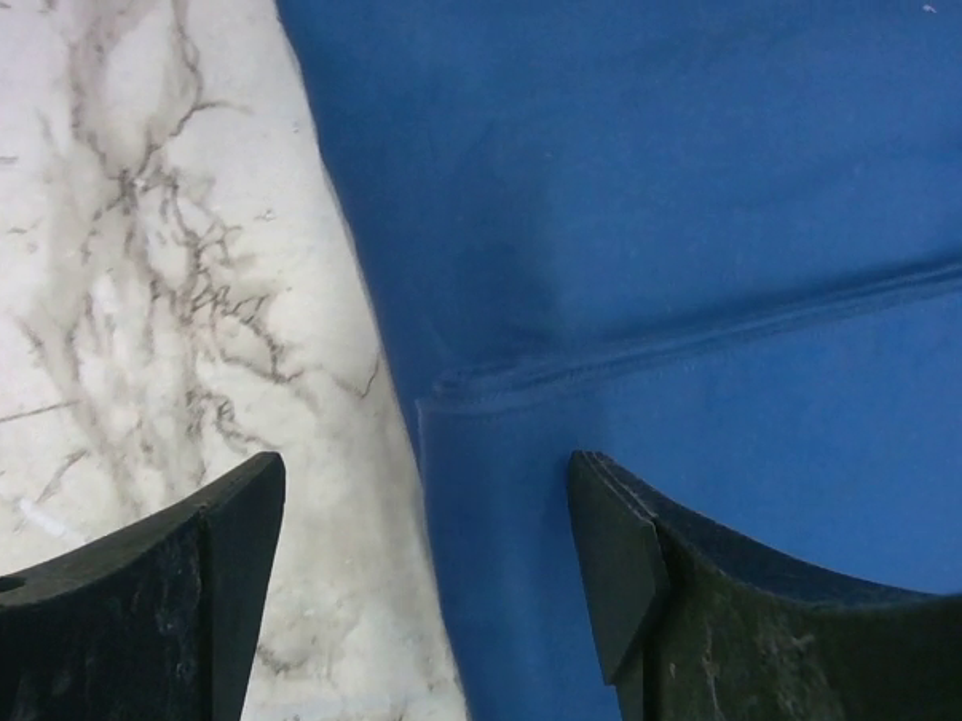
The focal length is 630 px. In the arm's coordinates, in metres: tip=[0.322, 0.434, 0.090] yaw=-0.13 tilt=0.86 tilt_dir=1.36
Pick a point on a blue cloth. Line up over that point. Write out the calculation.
Blue cloth: at (659, 230)
Spot straight below the gripper: (412, 434)
Error right in the image: about 0.068 m
Error up in the image: about 0.061 m
Image right, in the arm's axes = (cos(yaw), sin(yaw)) = (cos(-0.13), sin(-0.13)) = (0.992, -0.130)
Image up, in the arm's axes = (-sin(yaw), cos(yaw)) = (0.130, 0.992)
Move = error right * image right + error up * image up = 0.068 * (0.992, -0.130) + 0.061 * (0.130, 0.992) = (0.075, 0.052) m
New position = tip + move = (0.322, 0.434) + (0.075, 0.052) = (0.397, 0.486) m
Length of the move = sqrt(0.075^2 + 0.052^2) = 0.091 m
Lined up already (within 0.02 m)? 0.091 >= 0.02, so no
